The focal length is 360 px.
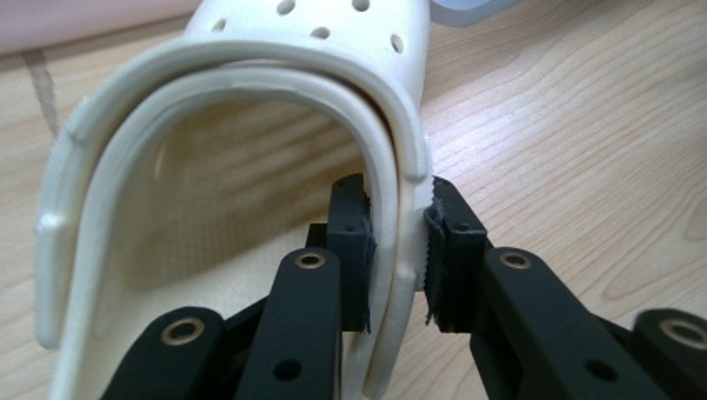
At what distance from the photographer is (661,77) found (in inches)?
8.42

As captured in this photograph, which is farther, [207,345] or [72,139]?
[72,139]

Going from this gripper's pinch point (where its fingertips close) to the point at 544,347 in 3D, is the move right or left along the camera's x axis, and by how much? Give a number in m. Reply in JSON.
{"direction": "right", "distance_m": 0.018}

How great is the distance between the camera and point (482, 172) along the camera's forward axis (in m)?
0.182

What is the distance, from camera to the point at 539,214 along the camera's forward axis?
178mm

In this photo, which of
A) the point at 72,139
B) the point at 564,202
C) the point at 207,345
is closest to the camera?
the point at 207,345

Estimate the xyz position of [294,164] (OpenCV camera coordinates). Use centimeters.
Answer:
(-2.9, -1.7, 17.4)

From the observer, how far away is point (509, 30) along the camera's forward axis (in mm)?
215

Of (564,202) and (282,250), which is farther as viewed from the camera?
(564,202)

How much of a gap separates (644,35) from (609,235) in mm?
140

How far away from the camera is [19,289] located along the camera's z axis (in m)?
0.145

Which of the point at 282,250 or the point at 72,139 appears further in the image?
the point at 282,250

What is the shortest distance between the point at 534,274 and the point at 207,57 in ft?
0.262

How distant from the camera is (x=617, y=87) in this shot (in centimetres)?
20.8

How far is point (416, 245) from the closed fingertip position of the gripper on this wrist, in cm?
2.4

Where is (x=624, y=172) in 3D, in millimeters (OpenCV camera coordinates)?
(143, -15, 190)

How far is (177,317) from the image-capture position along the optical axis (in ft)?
0.205

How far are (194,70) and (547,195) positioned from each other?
0.170m

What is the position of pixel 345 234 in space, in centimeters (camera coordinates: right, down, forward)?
(-0.2, 0.7, 8.0)

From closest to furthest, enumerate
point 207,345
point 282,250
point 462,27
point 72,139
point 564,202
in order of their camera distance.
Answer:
point 207,345
point 72,139
point 282,250
point 564,202
point 462,27

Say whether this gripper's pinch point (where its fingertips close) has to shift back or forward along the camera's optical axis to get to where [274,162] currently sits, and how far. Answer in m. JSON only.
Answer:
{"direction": "forward", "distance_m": 0.062}

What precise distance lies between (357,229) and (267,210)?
0.093 m

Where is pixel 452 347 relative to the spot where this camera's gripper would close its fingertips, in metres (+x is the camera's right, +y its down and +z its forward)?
(0.032, 0.061, 0.042)

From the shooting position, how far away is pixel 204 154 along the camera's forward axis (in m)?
0.170

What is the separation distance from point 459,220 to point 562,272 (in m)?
0.118

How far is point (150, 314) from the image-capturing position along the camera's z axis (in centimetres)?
13.7

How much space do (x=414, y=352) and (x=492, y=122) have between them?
4.85 inches
